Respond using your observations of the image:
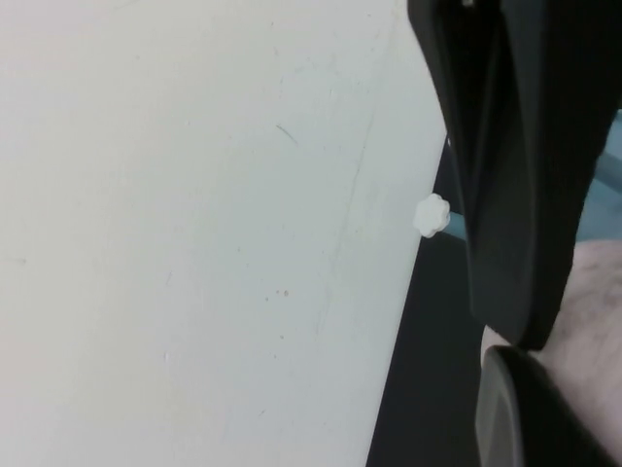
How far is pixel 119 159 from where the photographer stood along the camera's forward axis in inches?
18.30

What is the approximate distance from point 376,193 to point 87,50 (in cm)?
30.1

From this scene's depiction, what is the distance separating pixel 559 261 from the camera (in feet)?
0.320

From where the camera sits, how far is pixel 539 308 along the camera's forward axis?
103 mm

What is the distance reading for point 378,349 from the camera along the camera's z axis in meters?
0.629

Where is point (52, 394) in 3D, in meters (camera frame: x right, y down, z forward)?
(-0.197, 0.117, 0.452)

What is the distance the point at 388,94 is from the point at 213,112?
0.645 ft

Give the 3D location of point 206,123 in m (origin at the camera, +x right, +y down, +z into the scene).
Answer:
(-0.090, -0.099, 0.502)

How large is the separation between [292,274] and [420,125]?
0.219 meters

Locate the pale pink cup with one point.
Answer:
(593, 311)

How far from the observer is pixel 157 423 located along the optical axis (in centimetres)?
49.9

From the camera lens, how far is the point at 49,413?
1.480ft

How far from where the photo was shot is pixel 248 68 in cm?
52.0

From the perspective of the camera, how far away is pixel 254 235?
536mm

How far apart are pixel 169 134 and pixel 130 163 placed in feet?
0.132

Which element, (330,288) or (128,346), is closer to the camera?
(128,346)
